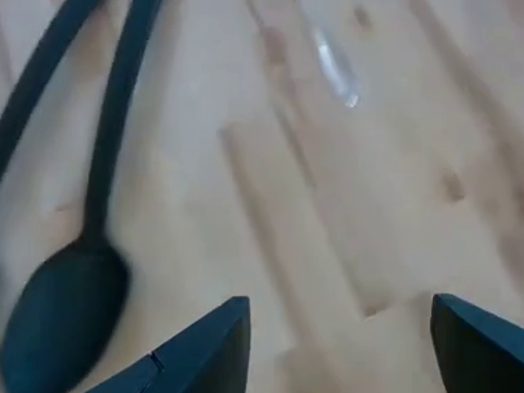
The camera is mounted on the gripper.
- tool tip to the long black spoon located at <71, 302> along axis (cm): 13.6
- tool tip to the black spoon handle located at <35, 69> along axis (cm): 23.6
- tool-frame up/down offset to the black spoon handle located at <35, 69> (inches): up 2.3
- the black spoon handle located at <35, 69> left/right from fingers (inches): left 7.9
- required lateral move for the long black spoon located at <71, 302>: left
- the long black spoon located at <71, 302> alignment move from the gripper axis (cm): left 14.8, down 7.0
